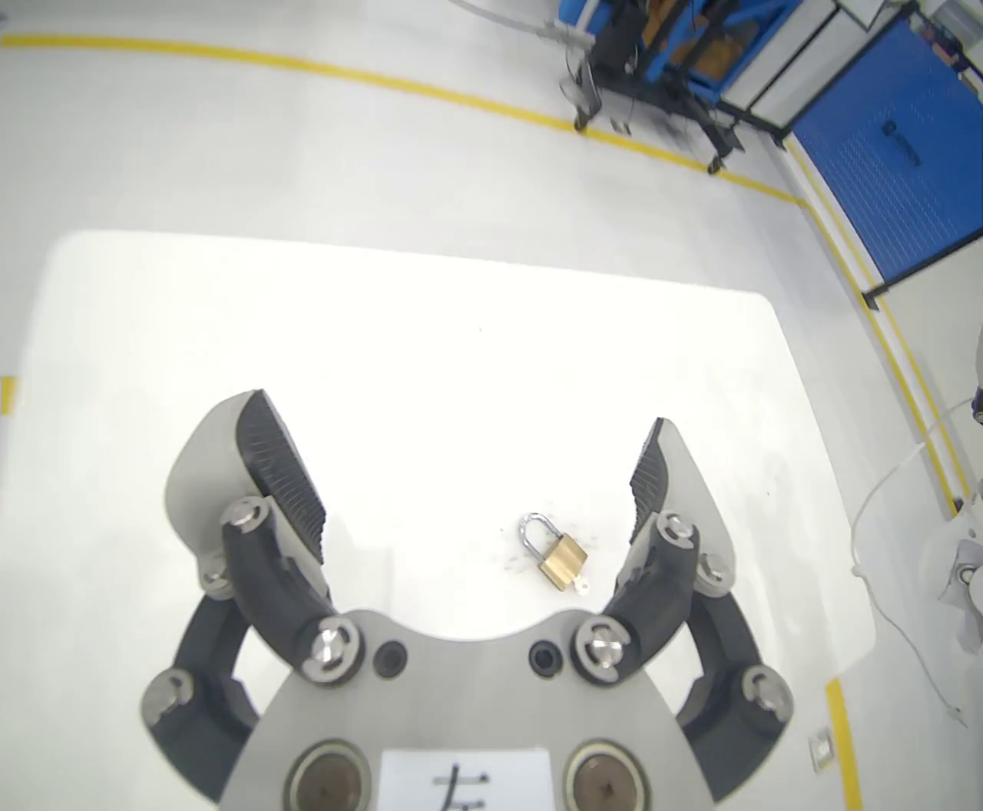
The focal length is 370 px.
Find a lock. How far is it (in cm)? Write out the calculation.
Pixel: (561, 564)
Endpoints: (523, 517), (588, 589)
Size in pixels = sqrt((588 - 523)^2 + (589 - 517)^2) = 97 px
Physical size: about 10.0 cm
Distance from the camera = focal length * physical size / size in pixels = 370 * 10.0 / 97 = 38.1 cm
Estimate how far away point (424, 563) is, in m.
0.330
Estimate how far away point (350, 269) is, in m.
0.396
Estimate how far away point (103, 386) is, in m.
0.290
